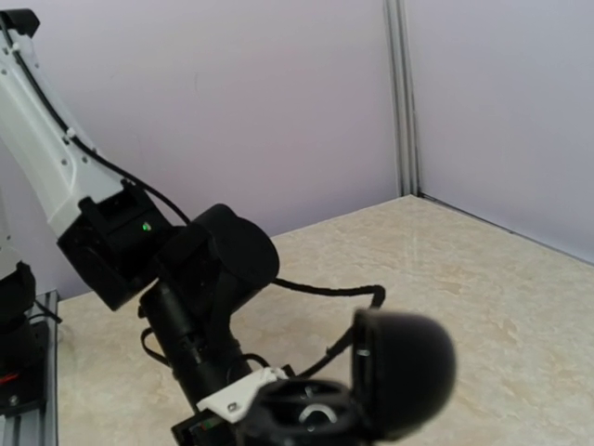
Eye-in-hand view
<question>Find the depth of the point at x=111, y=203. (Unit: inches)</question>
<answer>14.4 in</answer>
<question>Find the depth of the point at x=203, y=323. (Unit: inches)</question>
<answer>13.9 in</answer>
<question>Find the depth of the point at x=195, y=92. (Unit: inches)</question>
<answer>30.5 in</answer>
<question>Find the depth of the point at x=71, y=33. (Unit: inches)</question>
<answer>26.0 in</answer>
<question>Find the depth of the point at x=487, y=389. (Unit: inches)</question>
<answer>17.0 in</answer>
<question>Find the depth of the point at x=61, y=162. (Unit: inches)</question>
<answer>14.0 in</answer>
